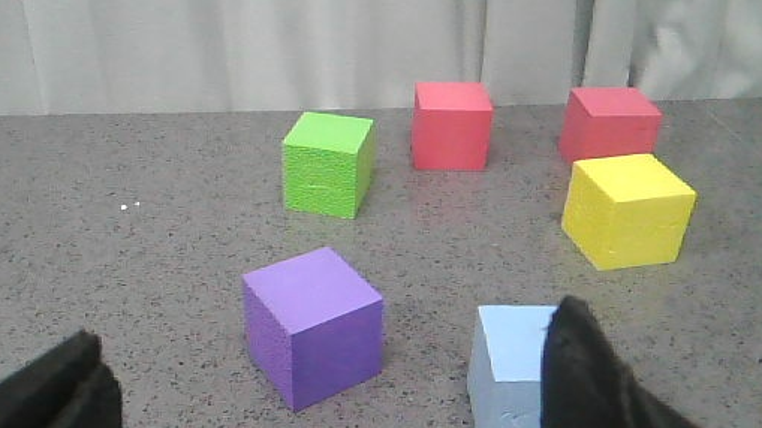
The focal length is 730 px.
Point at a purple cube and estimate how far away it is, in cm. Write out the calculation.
Location: (313, 313)
Opposite edges: (292, 257), (339, 391)
Size in the image = sqrt((339 - 292)^2 + (391 - 257)^2) = 142 px
Physical size: about 8.2 cm
Distance = focal length * physical size / size in the image = 730 * 8.2 / 142 = 42.2 cm
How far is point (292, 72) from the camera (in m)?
0.738
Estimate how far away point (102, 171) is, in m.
0.641
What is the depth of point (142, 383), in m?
0.431
